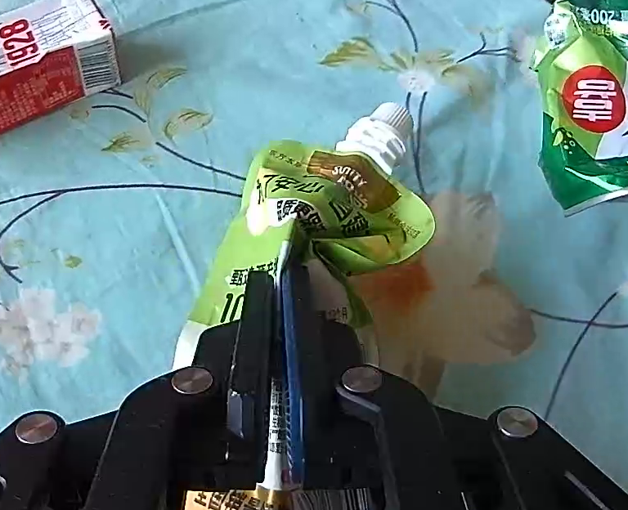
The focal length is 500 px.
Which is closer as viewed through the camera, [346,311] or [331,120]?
[346,311]

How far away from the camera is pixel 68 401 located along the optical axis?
14.5cm

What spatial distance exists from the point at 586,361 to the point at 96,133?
21.9 centimetres

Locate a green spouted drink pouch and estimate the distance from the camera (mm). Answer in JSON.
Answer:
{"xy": [337, 215], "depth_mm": 133}

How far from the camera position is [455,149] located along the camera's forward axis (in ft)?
0.70

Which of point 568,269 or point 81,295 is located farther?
point 568,269

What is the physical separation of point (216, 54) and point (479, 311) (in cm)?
16.6

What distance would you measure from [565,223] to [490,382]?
0.272 feet

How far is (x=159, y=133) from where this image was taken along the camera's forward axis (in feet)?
0.65

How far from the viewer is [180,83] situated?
213 millimetres

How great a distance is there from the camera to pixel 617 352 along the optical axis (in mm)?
177

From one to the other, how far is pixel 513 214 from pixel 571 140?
5.5cm

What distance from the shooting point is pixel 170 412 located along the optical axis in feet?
0.25

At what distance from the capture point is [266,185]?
5.42 inches

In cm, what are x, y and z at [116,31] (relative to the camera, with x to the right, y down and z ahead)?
(-10.1, -11.2, 22.5)

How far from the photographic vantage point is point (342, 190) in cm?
13.9

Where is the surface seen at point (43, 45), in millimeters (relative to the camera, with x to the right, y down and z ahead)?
(-115, -85, 179)

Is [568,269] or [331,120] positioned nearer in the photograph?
[568,269]
